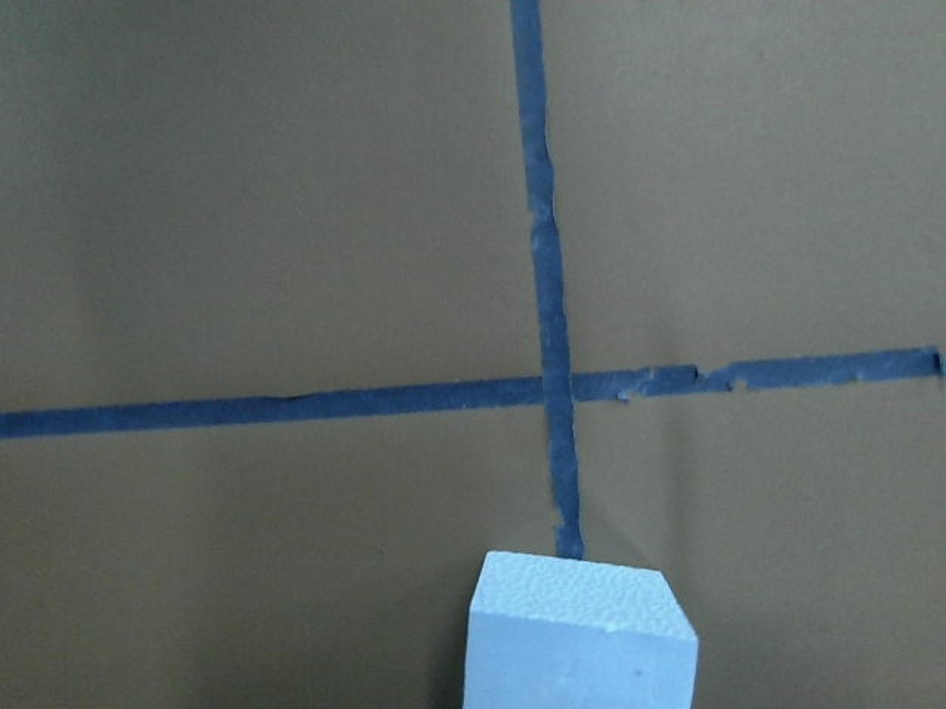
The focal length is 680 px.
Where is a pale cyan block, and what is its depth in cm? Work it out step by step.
Pixel: (569, 634)
Opposite edges: (469, 630), (692, 630)
Size in the image = 692 − 469 = 223 px
Actual size ≈ 5.8 cm
Distance from the camera = focal length × actual size / size in the image = 680 × 5.8 / 223 = 17.7 cm
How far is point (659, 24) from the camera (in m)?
0.234
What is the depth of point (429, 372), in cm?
24.1
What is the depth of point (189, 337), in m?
0.249
